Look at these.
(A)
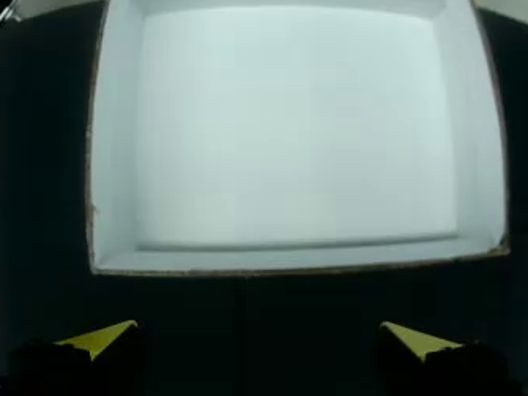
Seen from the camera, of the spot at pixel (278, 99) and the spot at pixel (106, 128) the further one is the spot at pixel (278, 99).
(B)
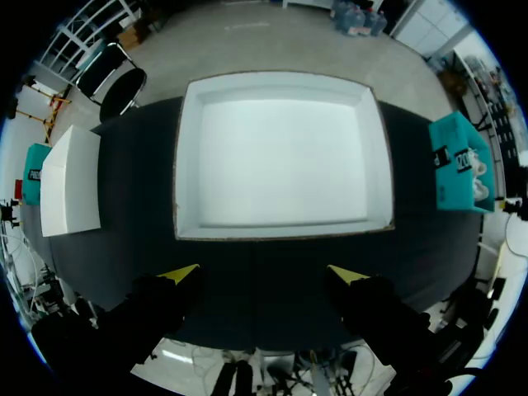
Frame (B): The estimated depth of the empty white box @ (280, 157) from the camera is 34.7 cm.
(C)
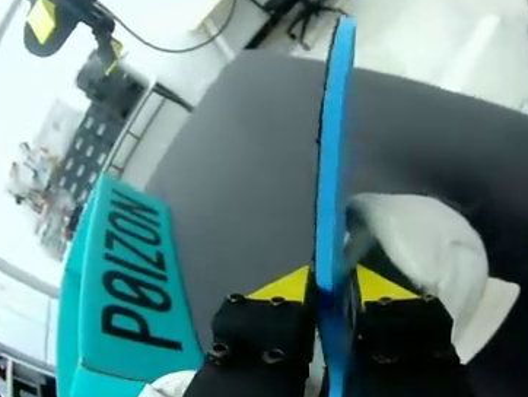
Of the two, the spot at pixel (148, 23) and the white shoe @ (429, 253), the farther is the spot at pixel (148, 23).
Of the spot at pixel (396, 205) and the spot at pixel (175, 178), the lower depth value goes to the spot at pixel (396, 205).
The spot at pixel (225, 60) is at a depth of 284.0 cm.
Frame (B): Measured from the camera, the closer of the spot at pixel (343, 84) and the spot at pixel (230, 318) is the spot at pixel (343, 84).
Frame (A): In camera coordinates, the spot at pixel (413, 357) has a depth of 8.0 cm.
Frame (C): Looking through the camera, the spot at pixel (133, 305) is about 35.4 cm away.
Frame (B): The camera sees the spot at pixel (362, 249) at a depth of 34.8 cm.
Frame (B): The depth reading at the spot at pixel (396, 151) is 35.0 cm.
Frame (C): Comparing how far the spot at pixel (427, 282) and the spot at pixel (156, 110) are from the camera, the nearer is the spot at pixel (427, 282).
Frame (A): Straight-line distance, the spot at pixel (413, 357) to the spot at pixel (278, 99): 31.1 cm.
